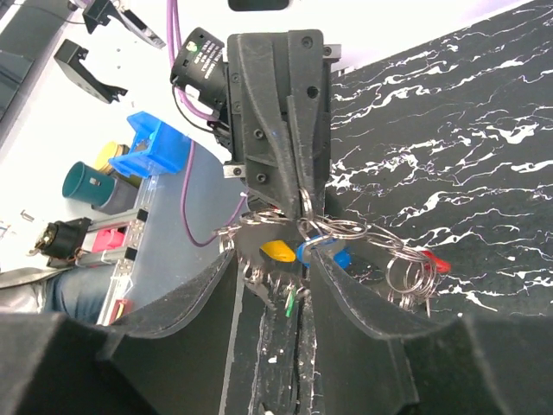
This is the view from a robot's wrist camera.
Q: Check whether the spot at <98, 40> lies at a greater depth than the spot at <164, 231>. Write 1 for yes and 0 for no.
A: 0
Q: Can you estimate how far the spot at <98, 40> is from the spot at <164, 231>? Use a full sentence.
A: The spot at <98, 40> lies at a distance from the spot at <164, 231> of about 52.2 cm.
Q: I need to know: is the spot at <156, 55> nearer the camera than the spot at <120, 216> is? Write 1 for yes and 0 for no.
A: 1
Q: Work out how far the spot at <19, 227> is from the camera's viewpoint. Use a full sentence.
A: The spot at <19, 227> sits 95.2 cm from the camera.
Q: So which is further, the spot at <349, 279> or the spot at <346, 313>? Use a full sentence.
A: From the camera's viewpoint, the farther of the spot at <349, 279> and the spot at <346, 313> is the spot at <349, 279>.
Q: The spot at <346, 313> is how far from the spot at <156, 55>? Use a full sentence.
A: Taking depth into account, the spot at <156, 55> and the spot at <346, 313> are 40.5 cm apart.
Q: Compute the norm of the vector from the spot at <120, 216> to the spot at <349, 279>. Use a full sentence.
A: The distance from the spot at <120, 216> to the spot at <349, 279> is 96.7 cm.
